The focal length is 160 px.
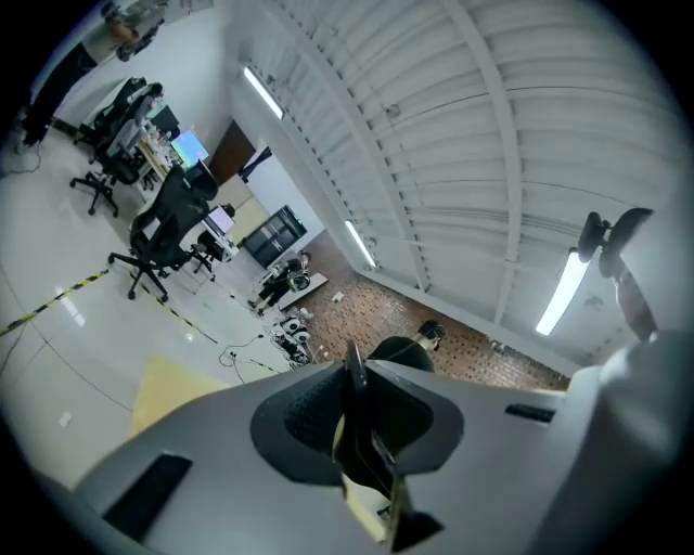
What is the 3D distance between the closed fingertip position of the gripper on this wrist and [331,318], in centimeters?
403.1

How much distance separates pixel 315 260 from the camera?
268.22 inches

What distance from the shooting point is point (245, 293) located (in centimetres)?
326.4

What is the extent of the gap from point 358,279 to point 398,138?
11.457 feet

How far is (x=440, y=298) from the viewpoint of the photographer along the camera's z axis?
2990 mm

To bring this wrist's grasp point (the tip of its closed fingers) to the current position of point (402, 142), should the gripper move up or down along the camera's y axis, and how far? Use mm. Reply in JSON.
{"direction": "up", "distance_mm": 1599}

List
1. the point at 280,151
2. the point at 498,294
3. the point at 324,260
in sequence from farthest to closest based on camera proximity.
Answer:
1. the point at 324,260
2. the point at 280,151
3. the point at 498,294

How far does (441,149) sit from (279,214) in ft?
25.53

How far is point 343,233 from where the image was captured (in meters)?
4.12

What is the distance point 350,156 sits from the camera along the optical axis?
2.21 metres

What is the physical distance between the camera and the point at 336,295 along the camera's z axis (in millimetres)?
4523

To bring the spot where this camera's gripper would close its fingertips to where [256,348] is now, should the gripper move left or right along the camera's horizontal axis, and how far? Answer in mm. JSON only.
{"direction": "left", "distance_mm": 1293}

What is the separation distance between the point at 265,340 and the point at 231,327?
69.8 centimetres

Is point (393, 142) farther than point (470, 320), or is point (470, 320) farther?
point (470, 320)

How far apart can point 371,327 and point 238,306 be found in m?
2.53

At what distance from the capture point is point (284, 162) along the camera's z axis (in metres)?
3.02

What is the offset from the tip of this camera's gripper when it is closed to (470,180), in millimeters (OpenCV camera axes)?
(1196, -1042, 1168)

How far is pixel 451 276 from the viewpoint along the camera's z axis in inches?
99.57

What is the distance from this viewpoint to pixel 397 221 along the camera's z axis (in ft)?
7.65

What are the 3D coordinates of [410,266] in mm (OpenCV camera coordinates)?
(1255, -267, 3269)

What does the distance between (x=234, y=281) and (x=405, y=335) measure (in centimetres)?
366.5

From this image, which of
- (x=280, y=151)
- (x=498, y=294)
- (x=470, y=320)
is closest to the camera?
(x=498, y=294)

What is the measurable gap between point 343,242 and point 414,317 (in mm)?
2558

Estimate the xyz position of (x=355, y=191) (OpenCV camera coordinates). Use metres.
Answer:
(0.100, -1.616, 2.804)

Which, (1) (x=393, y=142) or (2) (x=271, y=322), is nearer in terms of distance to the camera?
(1) (x=393, y=142)

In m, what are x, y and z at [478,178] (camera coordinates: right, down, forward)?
(1.245, -0.975, 1.193)
